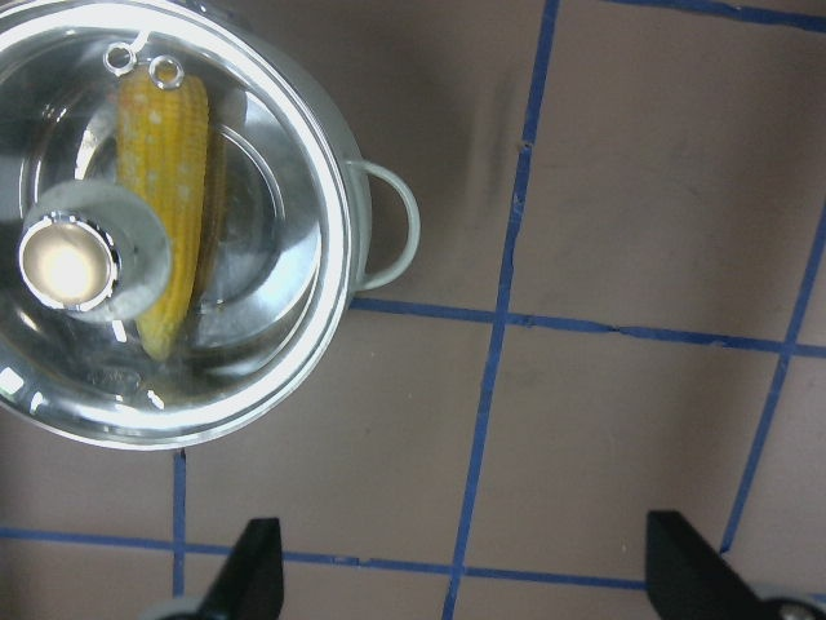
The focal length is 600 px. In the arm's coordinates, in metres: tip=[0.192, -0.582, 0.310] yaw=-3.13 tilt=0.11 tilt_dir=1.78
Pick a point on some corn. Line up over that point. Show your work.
Corn: pixel (161, 123)
Where the gripper would land: (423, 299)
Offset right in the image ≈ -0.146 m
Offset up in the image ≈ 0.125 m
Image right, in the arm's axes = (cos(yaw), sin(yaw)) = (cos(-3.13), sin(-3.13)) = (-1.000, -0.012)
Image up, in the arm's axes = (-sin(yaw), cos(yaw)) = (0.012, -1.000)
Move = offset right × image right + offset up × image up = -0.146 × (-1.000, -0.012) + 0.125 × (0.012, -1.000) = (0.147, -0.123) m
Target = tip + move = (0.192, -0.582) + (0.147, -0.123) = (0.339, -0.705) m
Distance to move = √(0.147² + (-0.123)²) = 0.192 m
Lined up before moving (within 0.02 m)? 0.192 ≥ 0.02, so no
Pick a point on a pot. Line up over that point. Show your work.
Pot: pixel (98, 268)
Where the gripper would land: (423, 299)
Offset right in the image ≈ -0.144 m
Offset up in the image ≈ 0.057 m
Image right, in the arm's axes = (cos(yaw), sin(yaw)) = (cos(-3.13), sin(-3.13)) = (-1.000, -0.012)
Image up, in the arm's axes = (-sin(yaw), cos(yaw)) = (0.012, -1.000)
Move = offset right × image right + offset up × image up = -0.144 × (-1.000, -0.012) + 0.057 × (0.012, -1.000) = (0.145, -0.055) m
Target = tip + move = (0.192, -0.582) + (0.145, -0.055) = (0.337, -0.637) m
Distance to move = √(0.145² + (-0.055)²) = 0.155 m
Lined up before moving (within 0.02 m)? 0.155 ≥ 0.02, so no
